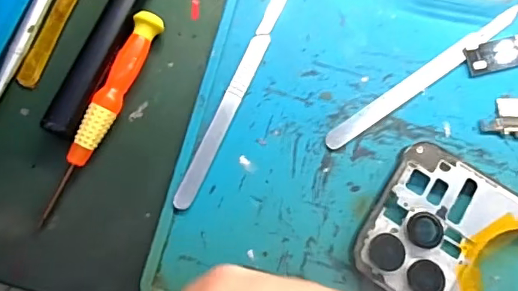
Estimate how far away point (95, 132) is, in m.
0.234
